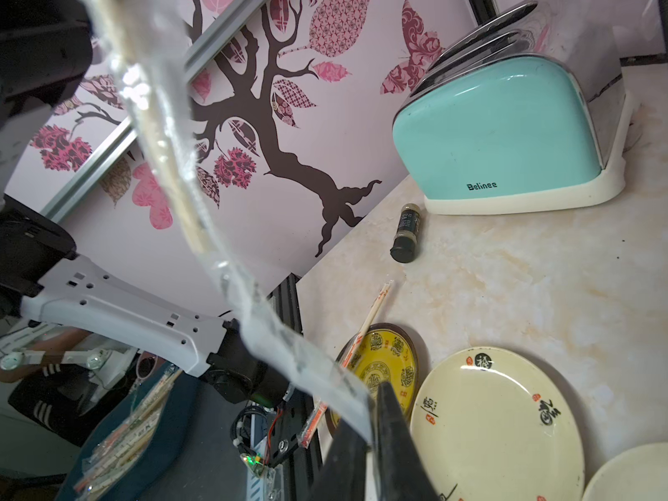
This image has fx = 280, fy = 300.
Input: If pixels are streamed from the bottom row upward, does the small dark bottle near x=406, y=231 arrive after the mint toaster?
Output: no
Input: Scanning sideways across the image, starting from which edge, right or left, would the mint toaster turn up sooner?
Output: right
Input: With a gradient filter shading the lower part of the frame, which of the small dark bottle near x=406, y=231 or the mint toaster receives heavier shading?
Output: the small dark bottle
Input: Comparing closeness to the camera, which of these claims is a mistake: the small dark bottle near x=406, y=231 is nearer or the mint toaster is nearer?
Output: the small dark bottle is nearer
Input: If the camera image were accidentally flipped horizontally once, which side of the gripper would the mint toaster be on, left or right?
Output: left
